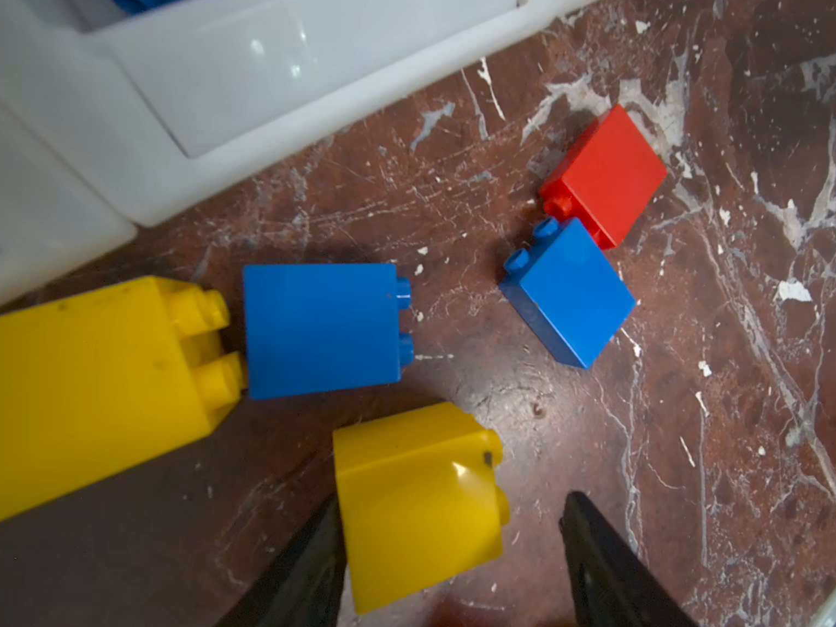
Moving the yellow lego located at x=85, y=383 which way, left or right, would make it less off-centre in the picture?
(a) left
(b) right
(b)
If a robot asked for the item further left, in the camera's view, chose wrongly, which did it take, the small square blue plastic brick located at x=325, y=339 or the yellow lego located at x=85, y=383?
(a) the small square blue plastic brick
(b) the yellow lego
(a)
